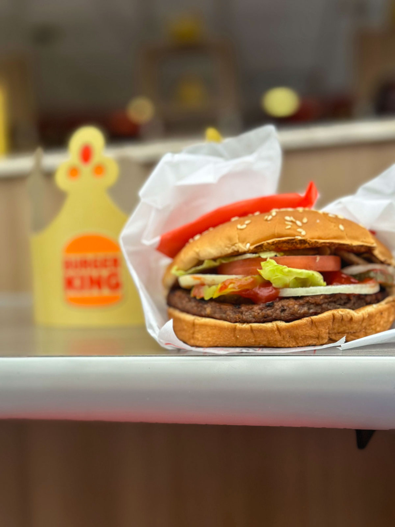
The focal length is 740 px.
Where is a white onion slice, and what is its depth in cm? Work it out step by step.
Position in the image: (331, 289)
Edges: (279, 292), (379, 287)
Span in pixels = √((379 − 279)² + (292 − 287)²) = 100 px
True span ≈ 4.9 cm
Depth = focal length × true span ÷ span in pixels = 740 × 4.9 ÷ 100 = 36.3 cm
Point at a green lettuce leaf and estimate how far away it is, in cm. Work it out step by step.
Position in the image: (221, 261)
Edges: (172, 273), (281, 253)
Span in pixels = √((281 − 172)² + (273 − 253)²) = 111 px
True span ≈ 5.9 cm
Depth = focal length × true span ÷ span in pixels = 740 × 5.9 ÷ 111 = 39.3 cm
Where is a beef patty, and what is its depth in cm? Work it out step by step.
Position in the image: (270, 308)
Edges: (171, 306), (384, 298)
Span in pixels = √((384 − 171)² + (306 − 298)²) = 213 px
True span ≈ 10.6 cm
Depth = focal length × true span ÷ span in pixels = 740 × 10.6 ÷ 213 = 36.8 cm
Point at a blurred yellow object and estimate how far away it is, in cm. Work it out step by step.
Position in the image: (85, 246)
Edges: (83, 325), (86, 126)
Span in pixels = √((86 − 83)² + (325 − 126)²) = 199 px
True span ≈ 12.7 cm
Depth = focal length × true span ÷ span in pixels = 740 × 12.7 ÷ 199 = 47.2 cm
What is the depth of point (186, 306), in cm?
39.2
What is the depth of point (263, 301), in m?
0.37
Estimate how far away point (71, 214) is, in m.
0.48
